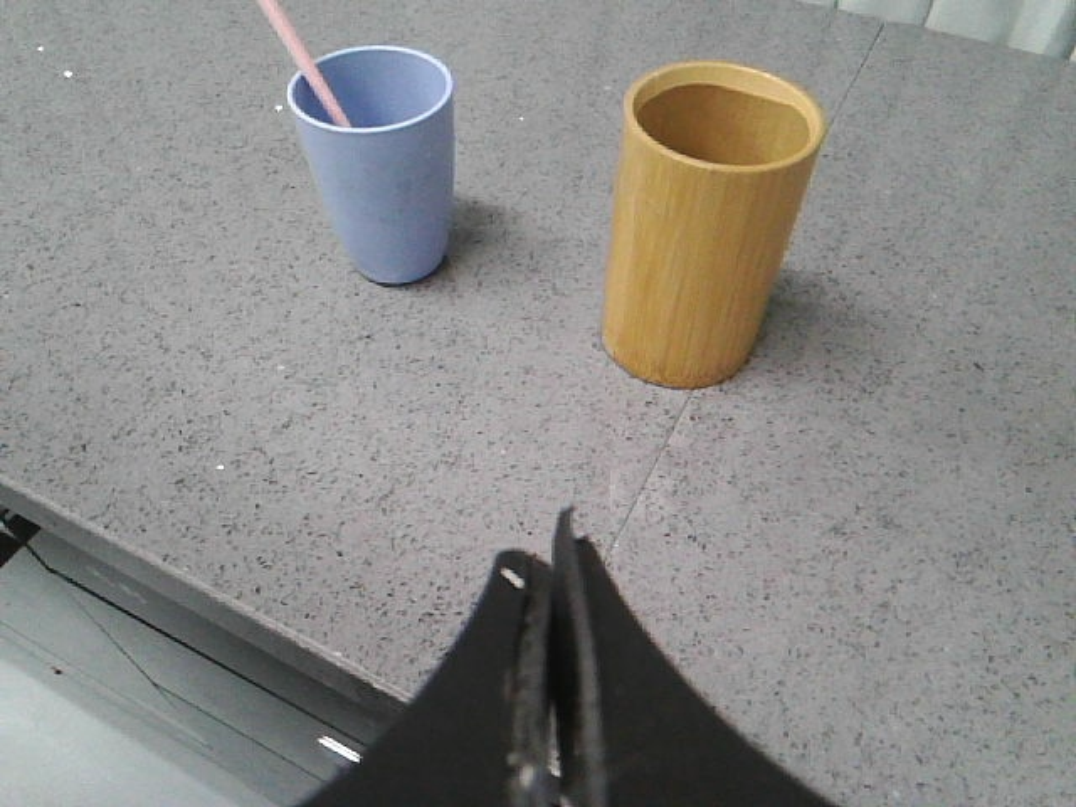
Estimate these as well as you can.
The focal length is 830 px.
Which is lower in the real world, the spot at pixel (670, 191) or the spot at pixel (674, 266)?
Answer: the spot at pixel (674, 266)
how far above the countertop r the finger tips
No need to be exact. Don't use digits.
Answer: twenty-one centimetres
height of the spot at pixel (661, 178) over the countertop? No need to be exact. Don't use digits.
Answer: twelve centimetres
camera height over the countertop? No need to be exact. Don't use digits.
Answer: thirty-one centimetres
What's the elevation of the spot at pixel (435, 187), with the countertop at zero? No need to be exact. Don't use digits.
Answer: six centimetres
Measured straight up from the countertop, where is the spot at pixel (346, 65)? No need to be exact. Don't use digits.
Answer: ten centimetres
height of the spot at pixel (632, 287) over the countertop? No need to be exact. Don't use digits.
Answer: six centimetres
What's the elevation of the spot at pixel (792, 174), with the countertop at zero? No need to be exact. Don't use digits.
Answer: twelve centimetres
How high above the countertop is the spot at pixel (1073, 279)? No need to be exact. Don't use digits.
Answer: zero centimetres
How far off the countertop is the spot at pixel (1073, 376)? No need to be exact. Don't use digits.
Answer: zero centimetres
